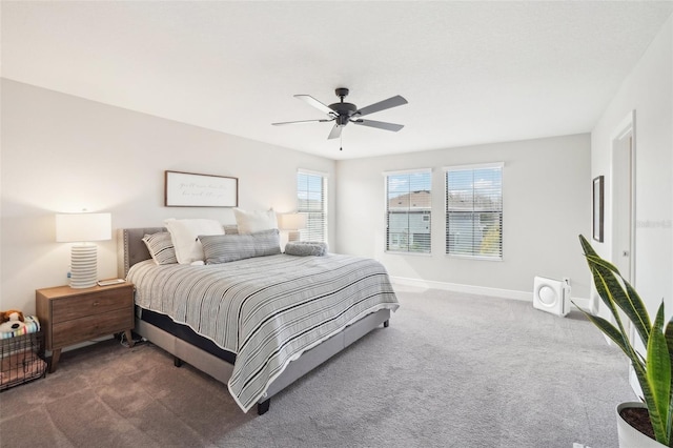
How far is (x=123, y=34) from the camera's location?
205cm

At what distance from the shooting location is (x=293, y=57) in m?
2.34

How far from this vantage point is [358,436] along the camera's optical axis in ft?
6.22

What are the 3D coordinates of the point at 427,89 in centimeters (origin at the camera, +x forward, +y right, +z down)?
(292, 84, -123)

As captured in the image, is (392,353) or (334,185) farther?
(334,185)

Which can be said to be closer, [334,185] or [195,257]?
[195,257]

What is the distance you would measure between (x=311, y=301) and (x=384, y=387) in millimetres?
856

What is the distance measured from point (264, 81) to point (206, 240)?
5.77 ft

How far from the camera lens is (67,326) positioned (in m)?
2.71

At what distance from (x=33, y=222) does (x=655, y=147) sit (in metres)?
4.94

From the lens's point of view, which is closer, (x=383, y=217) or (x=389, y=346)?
(x=389, y=346)

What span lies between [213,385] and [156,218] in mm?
2253

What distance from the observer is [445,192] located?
5.49 metres

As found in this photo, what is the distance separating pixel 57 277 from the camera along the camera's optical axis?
3051 mm

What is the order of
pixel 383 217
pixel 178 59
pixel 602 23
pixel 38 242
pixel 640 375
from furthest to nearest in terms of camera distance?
pixel 383 217
pixel 38 242
pixel 178 59
pixel 602 23
pixel 640 375

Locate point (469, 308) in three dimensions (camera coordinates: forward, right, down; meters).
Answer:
(4.43, 1.85, 1.18)

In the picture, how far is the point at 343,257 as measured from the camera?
3766 mm

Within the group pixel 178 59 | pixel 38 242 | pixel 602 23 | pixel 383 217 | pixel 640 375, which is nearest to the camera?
pixel 640 375

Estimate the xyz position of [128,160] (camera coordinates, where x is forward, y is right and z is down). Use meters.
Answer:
(3.55, -2.32, -0.71)

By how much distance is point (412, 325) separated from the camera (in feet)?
12.4

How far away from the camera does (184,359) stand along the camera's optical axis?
2.61m

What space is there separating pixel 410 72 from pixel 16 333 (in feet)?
12.4

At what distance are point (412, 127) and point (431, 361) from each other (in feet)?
9.24
